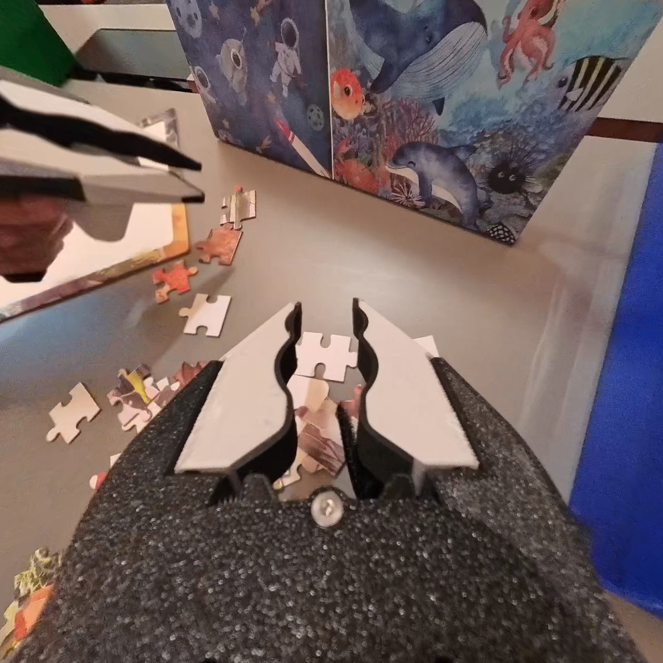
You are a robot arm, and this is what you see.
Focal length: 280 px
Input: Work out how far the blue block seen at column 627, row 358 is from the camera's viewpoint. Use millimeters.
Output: 137 mm
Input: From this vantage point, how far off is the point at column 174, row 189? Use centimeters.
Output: 17.6 cm
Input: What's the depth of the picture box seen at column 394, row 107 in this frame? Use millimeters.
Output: 173 mm
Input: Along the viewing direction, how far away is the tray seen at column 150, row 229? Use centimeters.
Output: 26.3 cm
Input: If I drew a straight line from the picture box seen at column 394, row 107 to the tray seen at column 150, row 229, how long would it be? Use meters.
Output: 0.233 m
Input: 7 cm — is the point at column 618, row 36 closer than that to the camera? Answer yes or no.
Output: No
